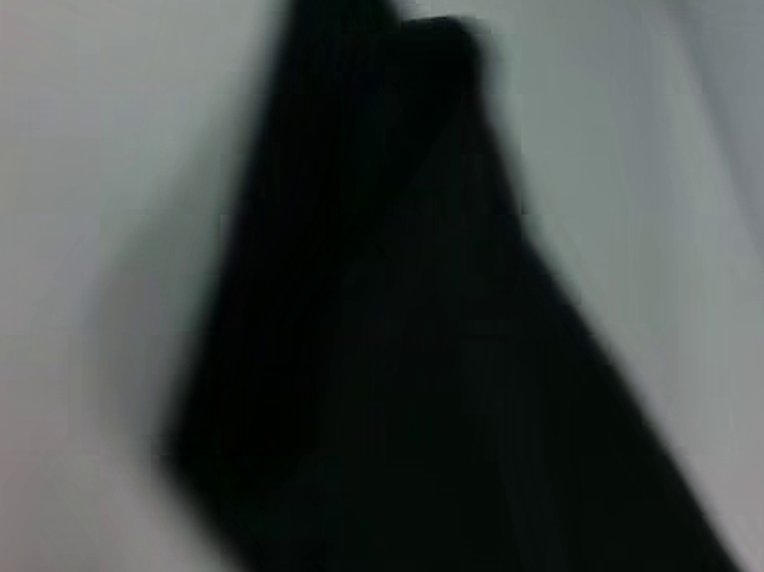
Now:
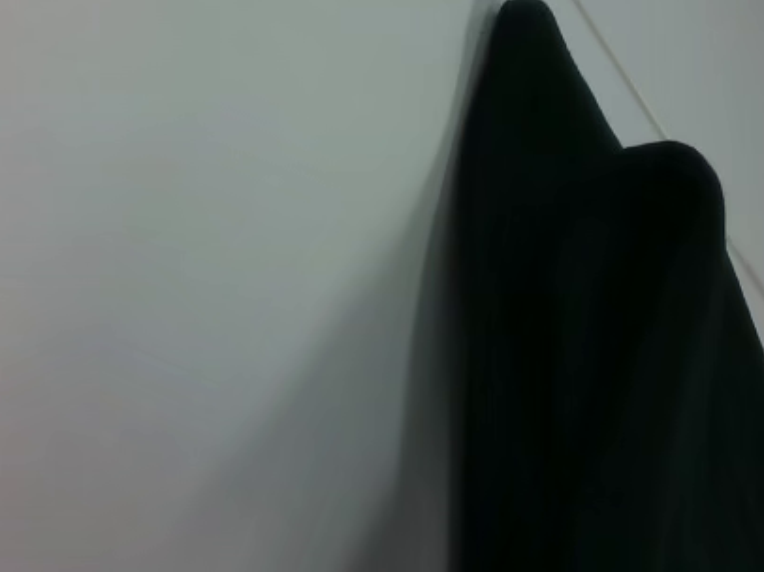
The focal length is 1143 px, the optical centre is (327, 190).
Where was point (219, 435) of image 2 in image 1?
[126, 185]
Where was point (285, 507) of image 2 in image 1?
[172, 250]
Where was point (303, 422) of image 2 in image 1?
[187, 190]
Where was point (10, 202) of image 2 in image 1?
out of view
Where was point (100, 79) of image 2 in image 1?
out of view
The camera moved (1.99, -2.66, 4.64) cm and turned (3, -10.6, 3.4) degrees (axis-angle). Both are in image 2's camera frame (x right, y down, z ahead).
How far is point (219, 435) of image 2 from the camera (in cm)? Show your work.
Same point in image 1: (126, 185)
Lens distortion: small
With the camera's turn undone = (126, 185) rotated by (-3, 10.6, -3.4) degrees = (341, 250)
Parallax in y = 250 − 435 = -185 px
Pixels from centre = 250 − 190 = 60 px
Depth = (focal length × move down − pixels from centre × move ahead) / parallax = (1143 × (-2.66) − 60 × 4.64) / (-185) = (-3040.38 − 278.4) / (-185) = -3318.78 / (-185) = 17.9 cm
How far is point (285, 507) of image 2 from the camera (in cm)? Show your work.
Same point in image 1: (172, 250)
Lens distortion: small
With the camera's turn undone = (172, 250) rotated by (-3, 10.6, -3.4) degrees = (390, 312)
Parallax in y = 312 − 507 = -195 px
Pixels from centre = 312 − 190 = 122 px
Depth = (focal length × move down − pixels from centre × move ahead) / parallax = (1143 × (-2.66) − 122 × 4.64) / (-195) = (-3040.38 − 566.08) / (-195) = -3606.46 / (-195) = 18.5 cm
